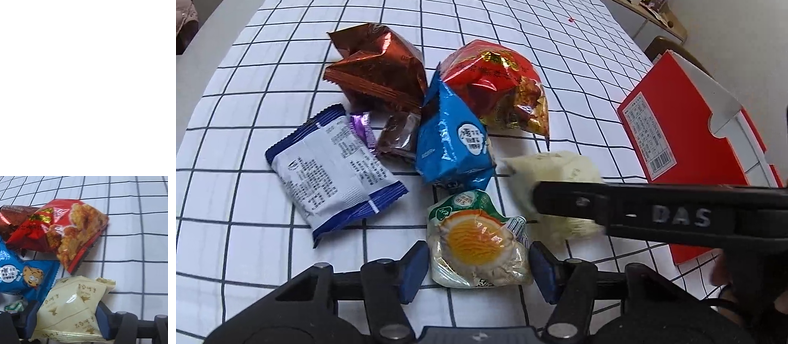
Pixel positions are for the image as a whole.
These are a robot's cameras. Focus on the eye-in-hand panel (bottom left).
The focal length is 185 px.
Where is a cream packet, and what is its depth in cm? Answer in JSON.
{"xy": [72, 311], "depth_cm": 12.7}
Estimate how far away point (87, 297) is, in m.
0.133
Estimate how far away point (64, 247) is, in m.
0.177
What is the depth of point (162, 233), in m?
0.209
